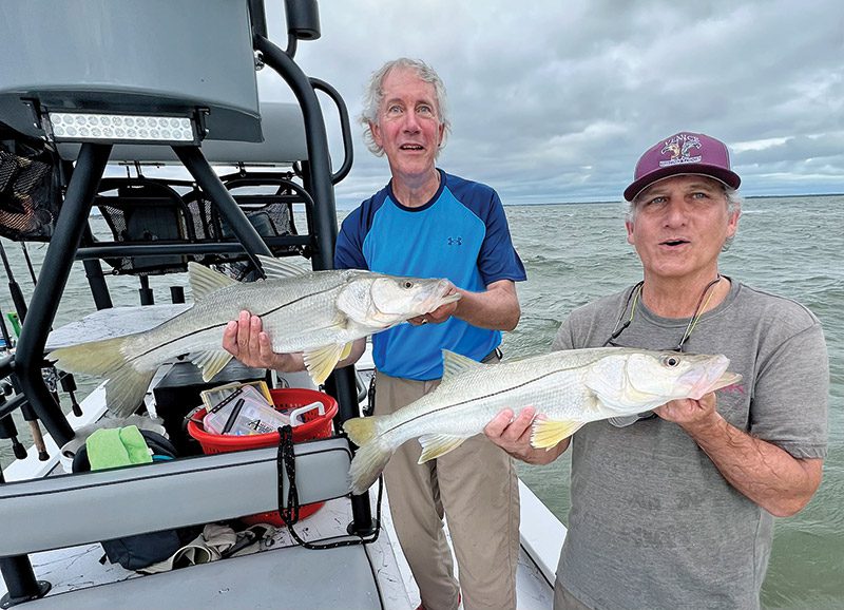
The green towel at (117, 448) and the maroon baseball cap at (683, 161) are 1463mm apart.
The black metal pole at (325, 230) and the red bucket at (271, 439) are 591mm apart.
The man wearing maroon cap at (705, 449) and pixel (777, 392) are 159mm apart.
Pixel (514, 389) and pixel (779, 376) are 473mm apart.
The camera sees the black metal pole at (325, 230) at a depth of 1472mm.
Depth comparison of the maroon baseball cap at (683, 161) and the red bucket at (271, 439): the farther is the red bucket.
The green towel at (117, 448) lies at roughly 1354mm from the camera.
